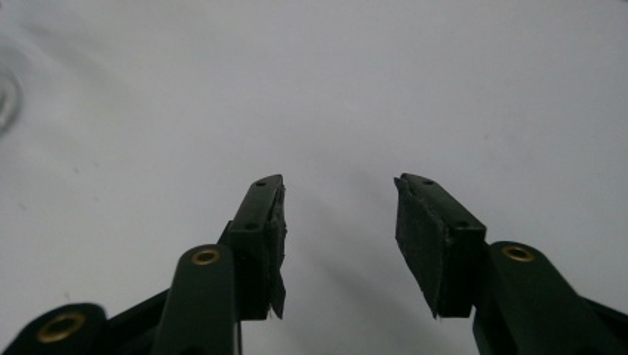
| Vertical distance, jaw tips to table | 4 centimetres. |
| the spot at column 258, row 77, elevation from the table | 0 centimetres. |
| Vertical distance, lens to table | 14 centimetres. |
